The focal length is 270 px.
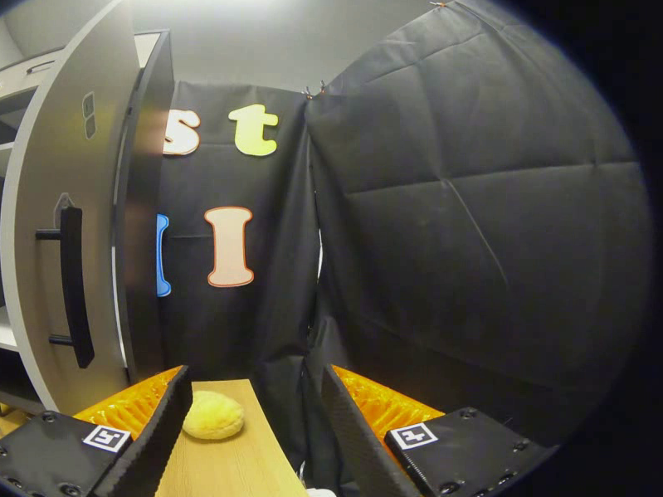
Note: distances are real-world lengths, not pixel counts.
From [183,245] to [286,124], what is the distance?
757mm

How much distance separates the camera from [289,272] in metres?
1.059

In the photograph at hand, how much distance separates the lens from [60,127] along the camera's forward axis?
11.4 centimetres

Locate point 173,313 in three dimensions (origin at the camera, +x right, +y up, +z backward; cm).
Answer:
(-56.1, -27.0, -80.9)

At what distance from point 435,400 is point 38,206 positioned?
0.794 metres

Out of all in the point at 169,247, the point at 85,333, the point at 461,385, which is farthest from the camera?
the point at 169,247

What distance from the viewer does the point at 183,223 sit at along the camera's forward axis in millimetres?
838

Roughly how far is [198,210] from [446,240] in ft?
2.661

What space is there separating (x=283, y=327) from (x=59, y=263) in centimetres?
96.2

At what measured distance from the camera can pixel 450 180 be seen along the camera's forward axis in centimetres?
52.5

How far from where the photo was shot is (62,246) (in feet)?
0.364

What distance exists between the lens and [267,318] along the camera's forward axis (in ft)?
3.359

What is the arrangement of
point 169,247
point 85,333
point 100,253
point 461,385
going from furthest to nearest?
point 169,247 > point 461,385 > point 100,253 > point 85,333

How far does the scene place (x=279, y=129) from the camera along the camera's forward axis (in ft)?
3.481

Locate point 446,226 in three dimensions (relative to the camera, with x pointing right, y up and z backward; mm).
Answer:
(254, 55, -544)

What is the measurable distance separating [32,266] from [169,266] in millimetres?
794

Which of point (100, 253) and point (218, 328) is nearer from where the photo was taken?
point (100, 253)

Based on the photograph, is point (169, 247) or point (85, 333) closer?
point (85, 333)

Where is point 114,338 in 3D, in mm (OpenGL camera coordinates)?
(-330, -166, -292)

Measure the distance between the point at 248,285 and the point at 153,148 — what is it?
0.670 meters

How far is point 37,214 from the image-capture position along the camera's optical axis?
104 mm

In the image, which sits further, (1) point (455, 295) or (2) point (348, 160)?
(2) point (348, 160)

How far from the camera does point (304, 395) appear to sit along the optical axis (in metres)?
0.997
